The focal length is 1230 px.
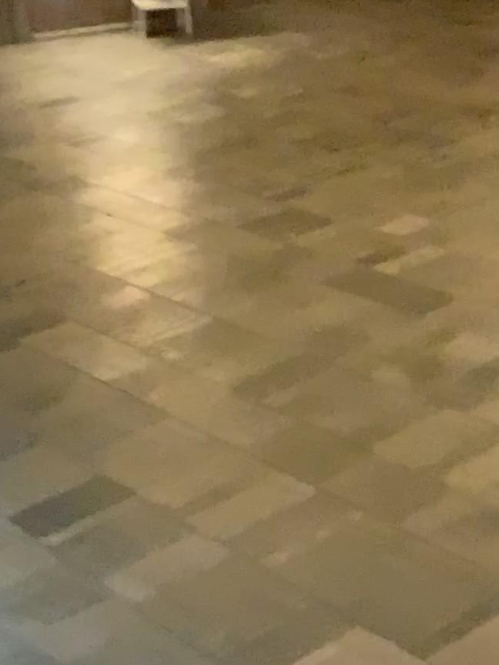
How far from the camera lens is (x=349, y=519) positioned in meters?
3.85

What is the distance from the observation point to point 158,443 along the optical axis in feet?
14.3

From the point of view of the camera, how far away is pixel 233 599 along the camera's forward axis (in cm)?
346

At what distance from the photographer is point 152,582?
3.56 meters

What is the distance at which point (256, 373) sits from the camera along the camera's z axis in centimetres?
487
